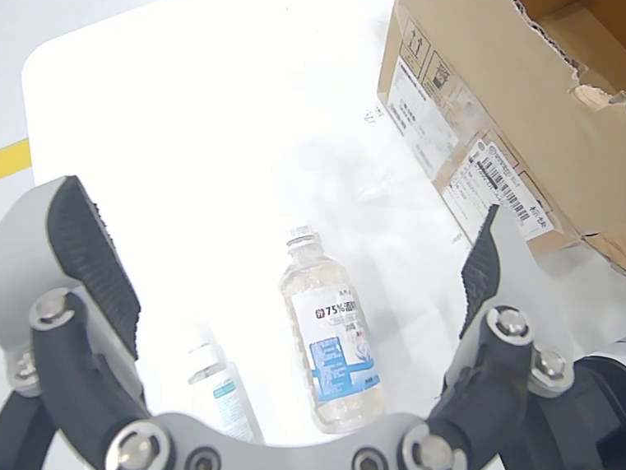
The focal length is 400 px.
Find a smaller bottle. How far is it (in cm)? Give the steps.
Position in the image: (219, 404)
Edges: (191, 395), (240, 383)
Size in the image = √((240 − 191)² + (395 − 383)²) = 50 px
True size ≈ 4.5 cm
Depth = focal length × true size ÷ size in the image = 400 × 4.5 ÷ 50 = 36.0 cm
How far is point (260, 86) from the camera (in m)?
0.49
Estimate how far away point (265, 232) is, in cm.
43.1
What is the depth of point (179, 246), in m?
0.43
